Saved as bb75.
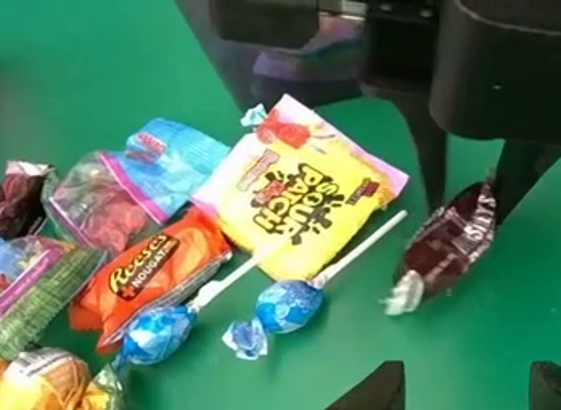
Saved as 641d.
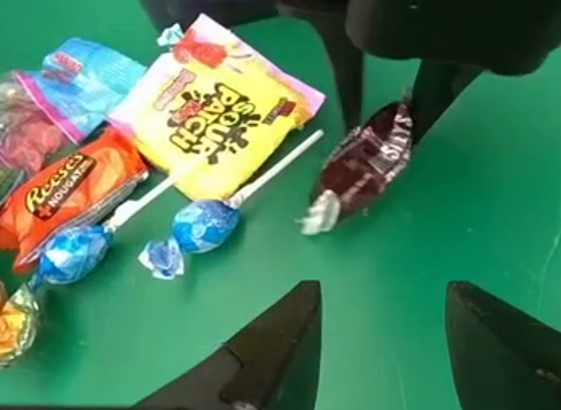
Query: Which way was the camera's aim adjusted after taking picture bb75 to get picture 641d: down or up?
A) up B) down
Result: B
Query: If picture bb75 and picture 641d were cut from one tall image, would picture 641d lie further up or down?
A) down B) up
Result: A
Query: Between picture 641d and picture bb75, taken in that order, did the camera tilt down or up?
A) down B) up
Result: B
